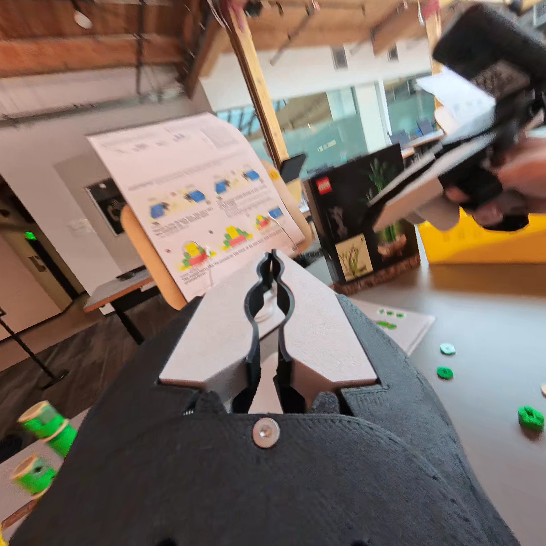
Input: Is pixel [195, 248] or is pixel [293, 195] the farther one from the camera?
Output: pixel [293, 195]
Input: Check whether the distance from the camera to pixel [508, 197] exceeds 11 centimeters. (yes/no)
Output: yes
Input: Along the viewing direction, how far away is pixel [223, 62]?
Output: roughly 385.6 centimeters
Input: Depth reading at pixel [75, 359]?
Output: roughly 274.7 centimeters
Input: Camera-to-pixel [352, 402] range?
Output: roughly 5.9 centimeters
